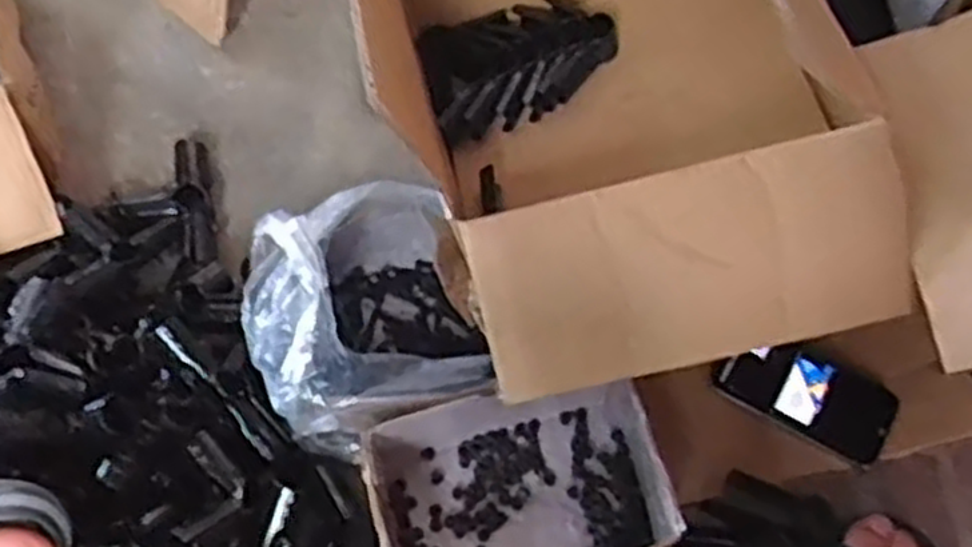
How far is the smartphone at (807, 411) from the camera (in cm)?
80.4
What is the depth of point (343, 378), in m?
0.724
